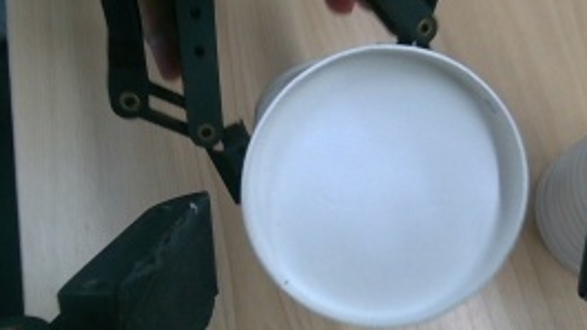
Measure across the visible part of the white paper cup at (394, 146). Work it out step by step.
True size ≈ 6.1 cm
Edges: (351, 321), (419, 48)
Size in pixels = √((419 - 351)² + (321 - 48)²) = 281 px
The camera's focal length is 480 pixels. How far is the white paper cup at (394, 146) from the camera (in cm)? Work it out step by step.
Distance from the camera = focal length · true size / size in pixels = 480 · 6.1 / 281 = 10.4 cm
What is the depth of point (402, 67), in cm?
10.2
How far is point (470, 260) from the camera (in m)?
0.107
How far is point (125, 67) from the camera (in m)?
0.128
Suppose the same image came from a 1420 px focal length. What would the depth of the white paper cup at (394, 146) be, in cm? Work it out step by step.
Distance from the camera = focal length · true size / size in pixels = 1420 · 6.1 / 281 = 30.8 cm
